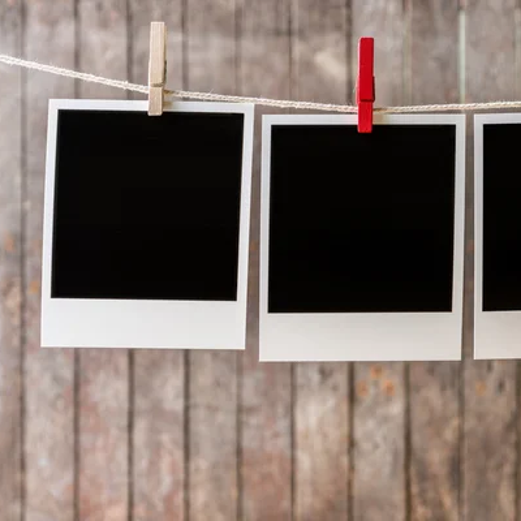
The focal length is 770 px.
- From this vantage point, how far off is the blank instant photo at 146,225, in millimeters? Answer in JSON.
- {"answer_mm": 335}
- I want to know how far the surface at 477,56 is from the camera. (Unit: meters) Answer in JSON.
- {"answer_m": 0.362}
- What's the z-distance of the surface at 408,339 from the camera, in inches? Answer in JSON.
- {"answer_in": 13.5}
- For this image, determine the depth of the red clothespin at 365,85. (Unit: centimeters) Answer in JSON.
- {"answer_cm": 31.7}
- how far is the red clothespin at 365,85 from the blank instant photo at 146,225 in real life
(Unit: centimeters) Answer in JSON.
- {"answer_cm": 11.2}
